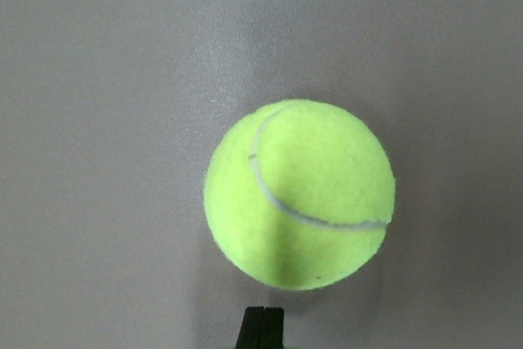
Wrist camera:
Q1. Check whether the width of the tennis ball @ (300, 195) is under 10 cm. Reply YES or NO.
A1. YES

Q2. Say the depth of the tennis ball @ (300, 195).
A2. Roughly 11.5 cm

